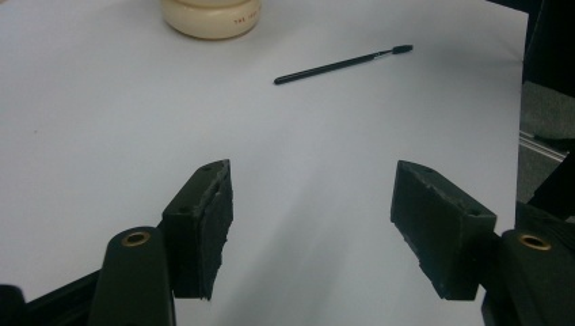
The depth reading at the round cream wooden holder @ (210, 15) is 27.0 cm.
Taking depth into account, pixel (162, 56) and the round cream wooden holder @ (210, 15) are 5.9 cm apart.
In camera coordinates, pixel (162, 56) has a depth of 27.0 cm.
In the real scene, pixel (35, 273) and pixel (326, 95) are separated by 23.2 cm, point to point.
